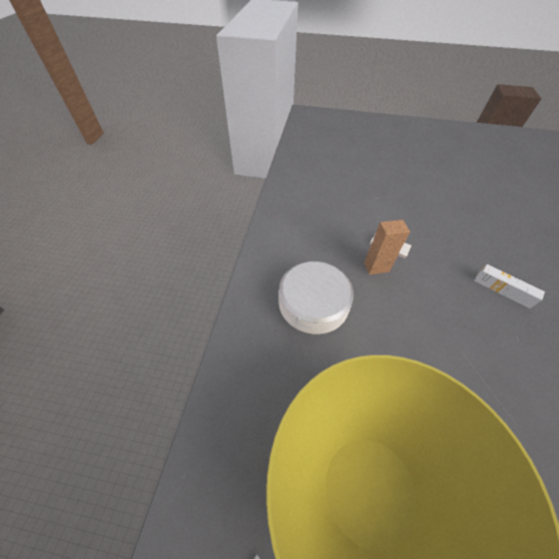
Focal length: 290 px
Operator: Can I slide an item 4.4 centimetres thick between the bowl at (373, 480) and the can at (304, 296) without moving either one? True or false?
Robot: True.
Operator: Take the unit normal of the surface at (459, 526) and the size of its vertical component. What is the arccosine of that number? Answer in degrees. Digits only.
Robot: 56
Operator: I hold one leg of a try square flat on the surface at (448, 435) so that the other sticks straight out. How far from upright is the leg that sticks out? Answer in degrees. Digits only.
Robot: 61
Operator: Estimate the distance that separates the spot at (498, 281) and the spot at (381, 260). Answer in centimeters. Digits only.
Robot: 14.7
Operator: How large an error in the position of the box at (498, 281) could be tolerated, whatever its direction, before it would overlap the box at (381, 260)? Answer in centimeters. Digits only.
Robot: 10.9
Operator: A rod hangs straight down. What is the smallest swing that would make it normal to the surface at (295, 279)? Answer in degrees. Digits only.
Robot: 0
